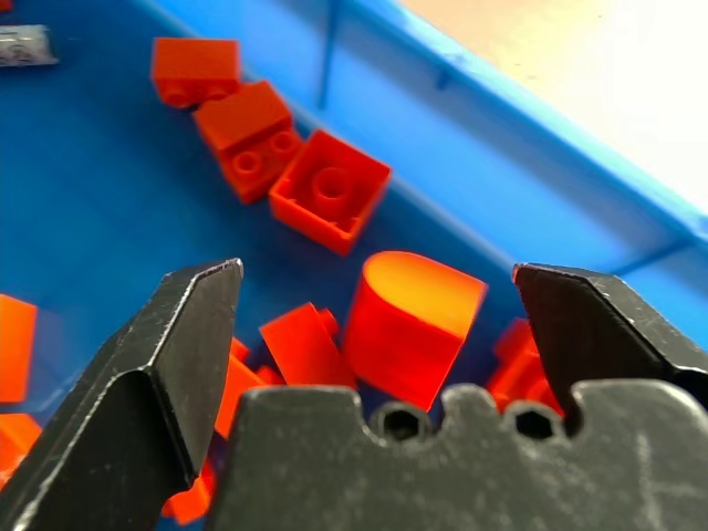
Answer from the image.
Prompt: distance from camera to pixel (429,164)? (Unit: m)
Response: About 0.16 meters

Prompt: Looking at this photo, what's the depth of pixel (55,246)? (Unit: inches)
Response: About 6 inches

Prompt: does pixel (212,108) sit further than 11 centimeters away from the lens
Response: Yes

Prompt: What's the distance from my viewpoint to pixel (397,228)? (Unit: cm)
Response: About 17 centimeters

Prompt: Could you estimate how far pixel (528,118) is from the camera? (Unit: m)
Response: About 0.12 meters

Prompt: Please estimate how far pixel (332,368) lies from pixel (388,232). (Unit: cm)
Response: About 6 centimeters

